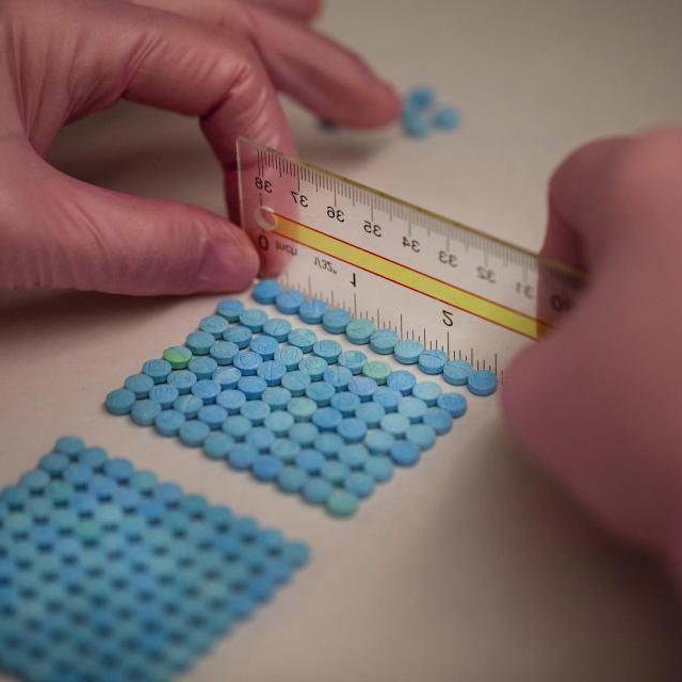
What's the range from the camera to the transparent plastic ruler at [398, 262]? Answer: ~0.397 metres
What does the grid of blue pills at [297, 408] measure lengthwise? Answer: ~0.075 metres
